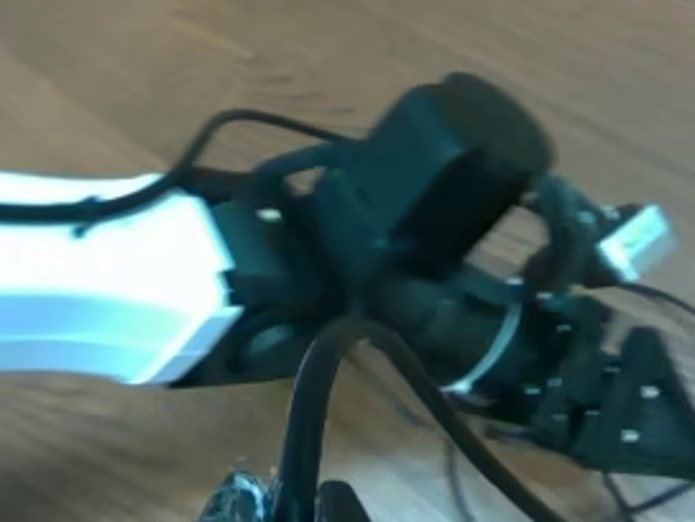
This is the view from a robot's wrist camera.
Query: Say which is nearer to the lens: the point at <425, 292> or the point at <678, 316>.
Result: the point at <425, 292>
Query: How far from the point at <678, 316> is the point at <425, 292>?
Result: 270 mm
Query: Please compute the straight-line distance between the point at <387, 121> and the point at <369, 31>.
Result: 378 mm
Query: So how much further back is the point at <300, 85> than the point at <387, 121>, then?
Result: 336 mm
